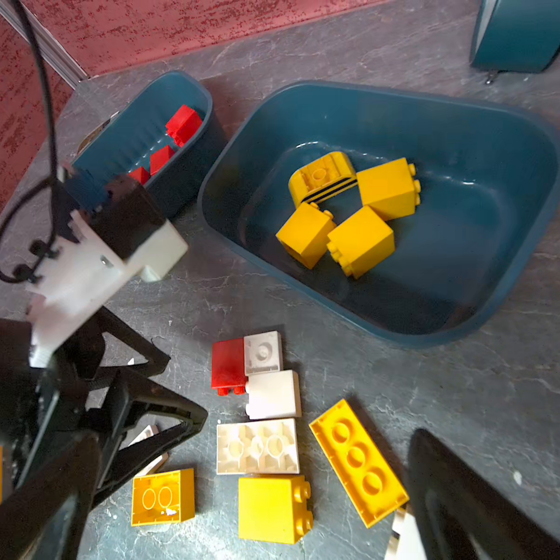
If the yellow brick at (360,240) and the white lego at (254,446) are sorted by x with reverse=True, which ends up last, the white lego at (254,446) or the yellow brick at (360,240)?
the white lego

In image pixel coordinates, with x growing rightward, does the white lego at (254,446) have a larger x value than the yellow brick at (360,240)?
no

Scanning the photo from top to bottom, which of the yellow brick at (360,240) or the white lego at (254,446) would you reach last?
the white lego

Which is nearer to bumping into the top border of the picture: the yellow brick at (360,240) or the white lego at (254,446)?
the yellow brick

